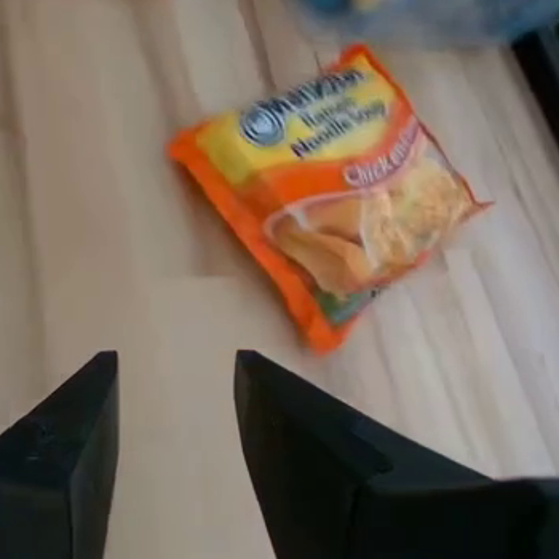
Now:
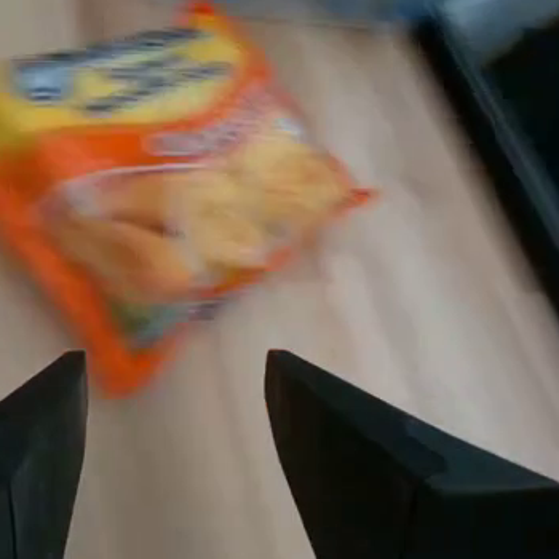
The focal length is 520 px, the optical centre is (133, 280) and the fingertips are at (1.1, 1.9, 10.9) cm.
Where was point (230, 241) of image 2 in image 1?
[395, 246]
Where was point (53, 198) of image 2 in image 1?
[276, 217]
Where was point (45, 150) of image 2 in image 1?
[270, 182]
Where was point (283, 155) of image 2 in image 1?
[428, 178]
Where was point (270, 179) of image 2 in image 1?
[420, 198]
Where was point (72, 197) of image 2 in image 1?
[290, 216]
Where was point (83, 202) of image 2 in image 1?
[298, 220]
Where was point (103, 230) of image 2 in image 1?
[312, 241]
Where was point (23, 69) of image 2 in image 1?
[248, 117]
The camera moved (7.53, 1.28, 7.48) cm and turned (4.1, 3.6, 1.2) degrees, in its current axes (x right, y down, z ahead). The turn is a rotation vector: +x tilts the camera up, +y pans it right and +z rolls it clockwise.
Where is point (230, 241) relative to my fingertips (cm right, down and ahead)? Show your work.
In image 1: (395, 246)
Lens distortion: small
Corrected for the turn = (395, 246) rotated by (-4.1, -3.6, -1.2) degrees = (354, 279)
Disparity in x = 354 − 230 = 124 px
Pixels from centre = 354 − 133 = 221 px
Depth = (focal length × move right − pixels from centre × move ahead) ÷ disparity = (520 × 7.53 − 221 × 7.48) ÷ 124 = (3915.6 − 1653.08) ÷ 124 = 2262.52 ÷ 124 = 18.2 cm
Right of the camera = (x − centre x) × depth ÷ focal length = (230 − 133) × 18.2 ÷ 520 = 3.4 cm
Down from the camera = (y − centre y) × depth ÷ focal length = (241 − 280) × 18.2 ÷ 520 = -1.4 cm
From the fingertips = (right, down, depth) − fingertips = (3.4, -1.4, 18.2) − (1.1, 1.9, 10.9) = (2.3, -3.3, 7.3) cm
Between the fingers? no
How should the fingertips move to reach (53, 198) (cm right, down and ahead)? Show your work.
In image 1: (276, 217)
Lens distortion: small
Corrected for the turn = (276, 217) rotated by (-4.1, -3.6, -1.2) degrees = (240, 253)
Disparity in x = 240 − 53 = 187 px
Pixels from centre = 240 − 133 = 107 px
Depth = (focal length × move right − pixels from centre × move ahead) ÷ disparity = (520 × 7.53 − 107 × 7.48) ÷ 187 = (3915.6 − 800.36) ÷ 187 = 3115.24 ÷ 187 = 16.7 cm
Right of the camera = (x − centre x) × depth ÷ focal length = (53 − 133) × 16.7 ÷ 520 = -2.6 cm
Down from the camera = (y − centre y) × depth ÷ focal length = (198 − 280) × 16.7 ÷ 520 = -2.6 cm
From the fingertips = (right, down, depth) − fingertips = (-2.6, -2.6, 16.7) − (1.1, 1.9, 10.9) = (-3.7, -4.5, 5.8) cm
Between the fingers? no
